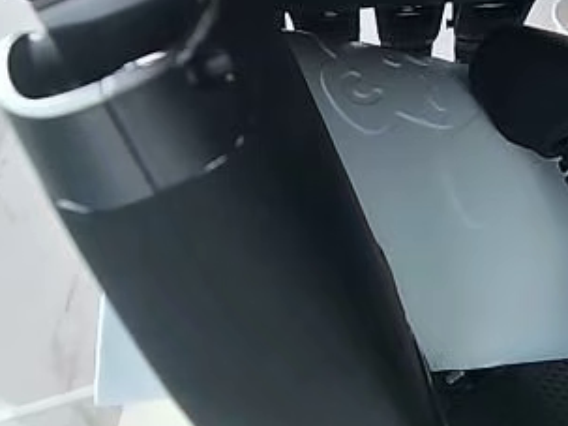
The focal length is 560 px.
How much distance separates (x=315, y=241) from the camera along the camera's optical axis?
6.7 cm

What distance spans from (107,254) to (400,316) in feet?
0.13

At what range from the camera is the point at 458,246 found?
0.308ft

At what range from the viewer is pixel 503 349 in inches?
4.11

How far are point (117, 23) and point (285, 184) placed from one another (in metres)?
0.02

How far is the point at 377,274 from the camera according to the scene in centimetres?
7.4

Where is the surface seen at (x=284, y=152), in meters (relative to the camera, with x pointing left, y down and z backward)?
(0.000, -0.007, -0.064)

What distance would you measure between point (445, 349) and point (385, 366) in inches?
1.21

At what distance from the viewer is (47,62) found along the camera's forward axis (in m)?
0.06

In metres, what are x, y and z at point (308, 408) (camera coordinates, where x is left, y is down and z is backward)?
(-0.003, 0.024, -0.074)

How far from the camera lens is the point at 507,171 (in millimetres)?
95

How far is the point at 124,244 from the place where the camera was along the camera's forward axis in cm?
6.4

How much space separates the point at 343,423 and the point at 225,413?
1.5 cm

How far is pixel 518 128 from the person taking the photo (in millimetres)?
92

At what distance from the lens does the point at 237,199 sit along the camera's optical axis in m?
0.06

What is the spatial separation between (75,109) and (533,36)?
78 mm

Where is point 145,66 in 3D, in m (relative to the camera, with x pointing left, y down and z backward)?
(0.014, -0.015, -0.056)
